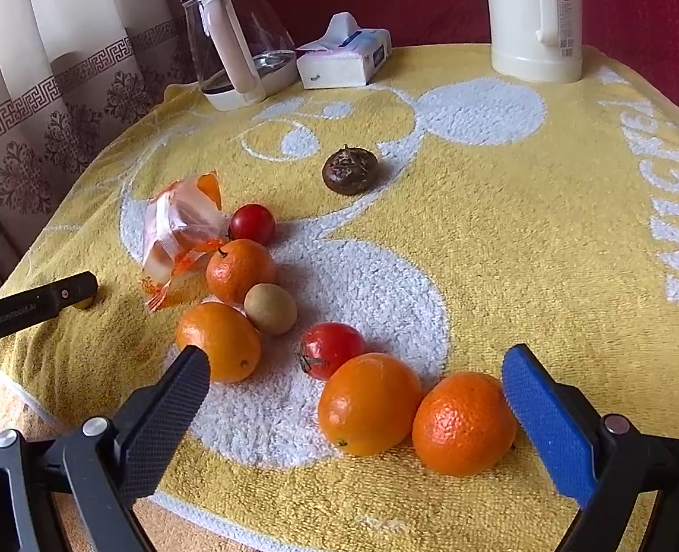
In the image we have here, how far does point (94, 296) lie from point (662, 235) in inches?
16.40

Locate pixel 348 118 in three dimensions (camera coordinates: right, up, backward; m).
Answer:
(0.008, 0.155, -0.337)

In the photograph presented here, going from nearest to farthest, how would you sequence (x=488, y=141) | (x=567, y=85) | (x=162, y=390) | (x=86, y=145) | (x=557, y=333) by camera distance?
(x=162, y=390) < (x=557, y=333) < (x=488, y=141) < (x=567, y=85) < (x=86, y=145)

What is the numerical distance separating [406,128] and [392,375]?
0.252 meters

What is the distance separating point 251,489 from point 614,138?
367 mm

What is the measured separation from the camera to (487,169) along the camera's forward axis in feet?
0.807

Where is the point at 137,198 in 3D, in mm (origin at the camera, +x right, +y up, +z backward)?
(-219, 80, -345)

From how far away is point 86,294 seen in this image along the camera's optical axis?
0.229m

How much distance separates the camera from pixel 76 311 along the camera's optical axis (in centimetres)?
23.9

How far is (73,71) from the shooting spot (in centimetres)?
56.8

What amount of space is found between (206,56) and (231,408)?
482mm

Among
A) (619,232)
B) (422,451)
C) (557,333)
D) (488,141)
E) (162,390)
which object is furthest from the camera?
(488,141)

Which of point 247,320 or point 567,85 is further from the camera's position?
point 567,85

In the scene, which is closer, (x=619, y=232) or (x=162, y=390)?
(x=162, y=390)

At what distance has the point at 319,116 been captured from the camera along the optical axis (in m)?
0.353

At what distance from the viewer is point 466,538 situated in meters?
0.100

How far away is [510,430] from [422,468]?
0.038 m

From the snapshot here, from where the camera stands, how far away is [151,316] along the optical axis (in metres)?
0.223

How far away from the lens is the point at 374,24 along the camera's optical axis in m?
0.788

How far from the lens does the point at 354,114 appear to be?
0.338 m

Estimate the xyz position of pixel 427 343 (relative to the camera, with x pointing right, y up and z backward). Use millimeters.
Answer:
(41, -32, -168)

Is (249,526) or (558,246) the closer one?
(249,526)
